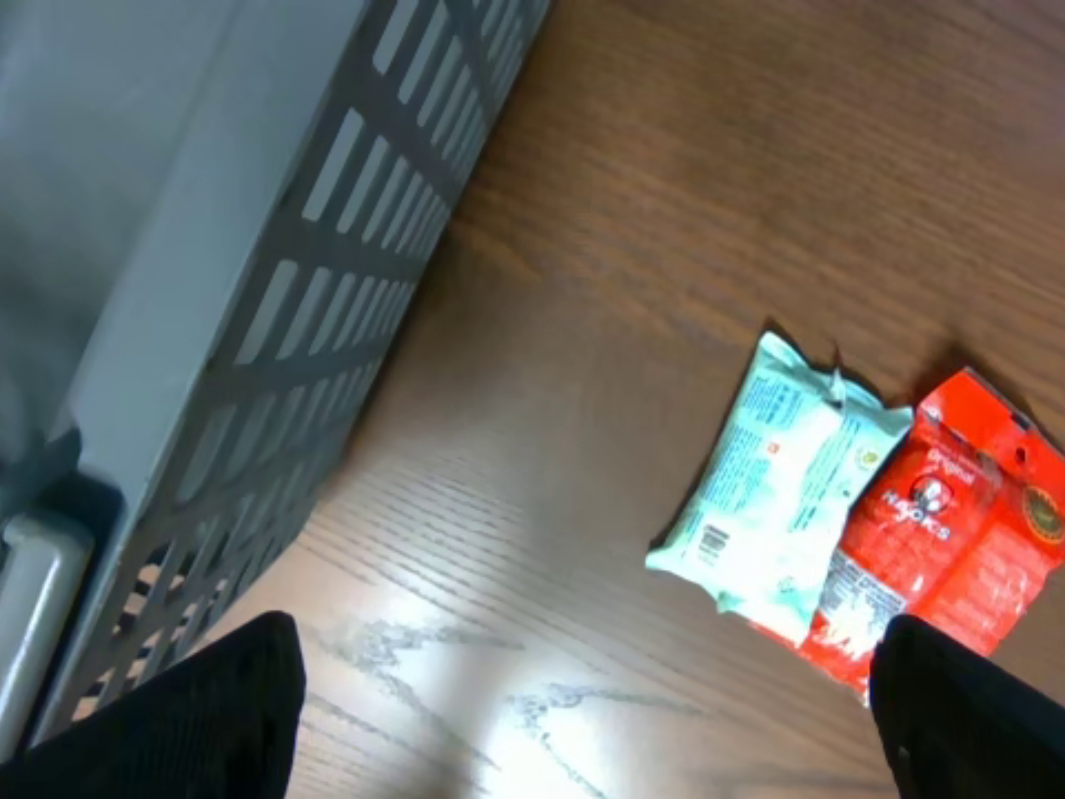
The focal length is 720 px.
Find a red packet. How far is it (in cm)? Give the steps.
Pixel: (979, 511)
Edges: (825, 669), (1041, 434)
Span in pixels = sqrt((1041 - 825)**2 + (669 - 434)**2) = 319 px
Real span ~ 15.9 cm
Depth = focal length * real span / span in pixels = 720 * 15.9 / 319 = 35.9 cm
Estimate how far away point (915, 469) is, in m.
0.34
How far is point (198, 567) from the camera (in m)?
0.20
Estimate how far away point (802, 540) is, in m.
0.34
